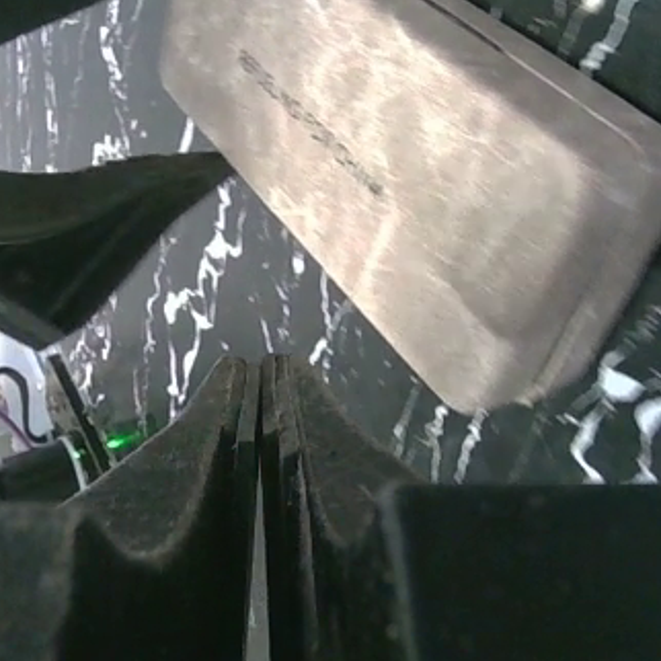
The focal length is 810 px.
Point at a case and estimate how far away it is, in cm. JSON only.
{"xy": [423, 204], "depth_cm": 16.8}
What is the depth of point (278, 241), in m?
0.297
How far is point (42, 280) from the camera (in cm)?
22.9
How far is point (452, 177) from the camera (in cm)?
15.9
